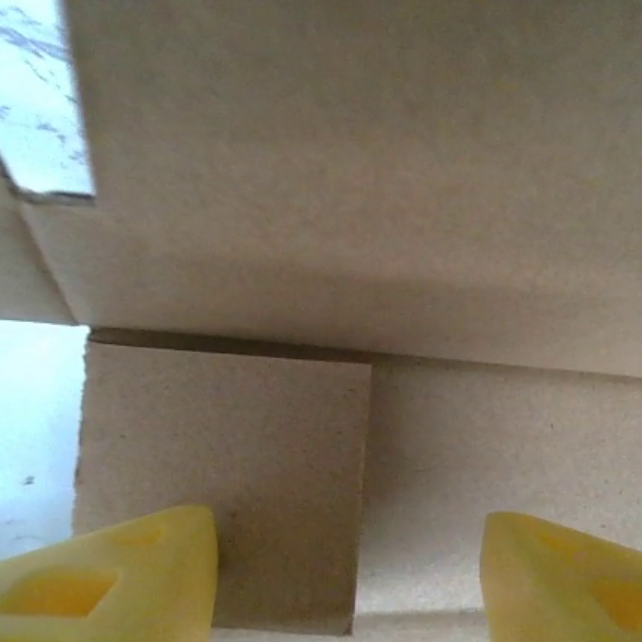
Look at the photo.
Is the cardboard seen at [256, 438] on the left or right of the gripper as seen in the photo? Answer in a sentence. To reach the cardboard seen at [256, 438], the hand has to go left.
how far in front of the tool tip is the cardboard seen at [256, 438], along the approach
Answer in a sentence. The fingertips would come level with the cardboard seen at [256, 438] after a forward move of 0.013m.
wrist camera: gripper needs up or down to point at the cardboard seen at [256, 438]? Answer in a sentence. Per the wrist feed, pointing the jaws at the cardboard seen at [256, 438] needs a move up.
